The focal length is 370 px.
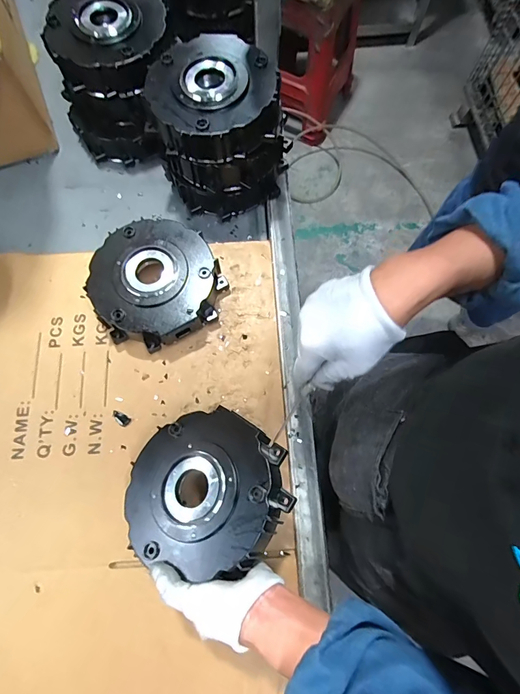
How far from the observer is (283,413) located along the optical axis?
0.49 metres

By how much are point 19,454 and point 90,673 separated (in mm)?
265

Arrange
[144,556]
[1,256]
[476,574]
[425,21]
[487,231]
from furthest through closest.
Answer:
[425,21]
[1,256]
[144,556]
[487,231]
[476,574]

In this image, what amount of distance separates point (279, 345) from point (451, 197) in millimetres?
617

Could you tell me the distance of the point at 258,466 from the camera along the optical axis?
382 mm

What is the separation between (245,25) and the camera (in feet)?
2.19

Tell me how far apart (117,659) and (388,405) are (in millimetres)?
417

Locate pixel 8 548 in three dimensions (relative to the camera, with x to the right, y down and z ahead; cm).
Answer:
(-30.8, 24.6, 44.8)

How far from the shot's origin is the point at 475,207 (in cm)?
28.5

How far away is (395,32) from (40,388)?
91.92 inches

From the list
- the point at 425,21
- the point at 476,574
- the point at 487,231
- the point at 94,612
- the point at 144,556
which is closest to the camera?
the point at 476,574

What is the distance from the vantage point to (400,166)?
1.64 meters

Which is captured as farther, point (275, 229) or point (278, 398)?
point (275, 229)

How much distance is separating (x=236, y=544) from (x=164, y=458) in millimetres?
123

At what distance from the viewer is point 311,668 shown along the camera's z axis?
278 millimetres

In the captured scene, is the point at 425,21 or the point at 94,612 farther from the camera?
the point at 425,21

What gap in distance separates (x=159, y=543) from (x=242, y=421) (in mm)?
149

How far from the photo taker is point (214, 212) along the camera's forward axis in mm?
582

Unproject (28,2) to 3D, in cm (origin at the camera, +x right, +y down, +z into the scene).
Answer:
(-46.4, -69.2, 73.6)

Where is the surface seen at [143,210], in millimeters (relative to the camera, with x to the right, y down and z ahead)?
(-190, -221, 594)

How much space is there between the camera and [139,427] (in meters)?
0.48

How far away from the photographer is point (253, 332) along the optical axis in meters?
0.52

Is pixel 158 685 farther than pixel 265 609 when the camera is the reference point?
Yes
